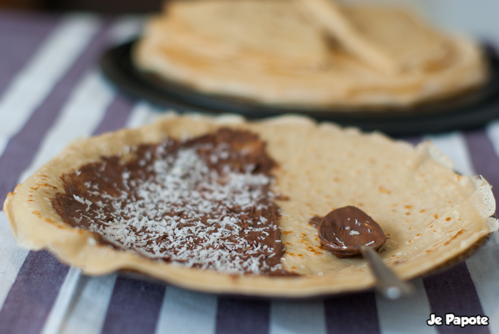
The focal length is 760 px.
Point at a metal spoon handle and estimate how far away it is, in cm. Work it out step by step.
Position in the image: (386, 276)
Endpoints: (360, 246), (401, 296)
Apparent size = √((401 − 360)² + (296 − 246)²) = 65 px
Actual size ≈ 3.0 cm
Depth = focal length × actual size ÷ apparent size = 760 × 3.0 ÷ 65 = 35.1 cm
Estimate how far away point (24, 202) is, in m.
0.406
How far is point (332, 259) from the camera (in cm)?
41.8
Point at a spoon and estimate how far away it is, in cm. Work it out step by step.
Position in the image: (358, 241)
Endpoints: (330, 213), (406, 294)
Apparent size = √((406 − 330)² + (294 − 213)²) = 111 px
Actual size ≈ 6.2 cm
Depth = focal length × actual size ÷ apparent size = 760 × 6.2 ÷ 111 = 42.5 cm
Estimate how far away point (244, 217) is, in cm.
44.7
